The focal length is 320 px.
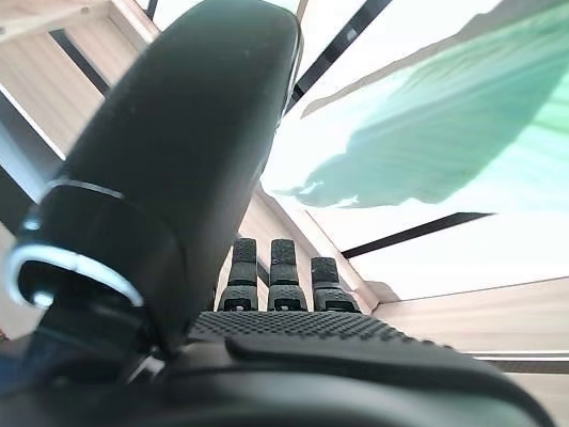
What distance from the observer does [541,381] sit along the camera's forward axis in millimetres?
168

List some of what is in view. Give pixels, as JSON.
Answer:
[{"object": "green leaf", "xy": [454, 125]}]

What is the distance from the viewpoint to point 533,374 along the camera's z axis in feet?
0.570

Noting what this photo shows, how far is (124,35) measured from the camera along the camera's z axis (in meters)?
0.236

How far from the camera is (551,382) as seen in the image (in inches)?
6.47
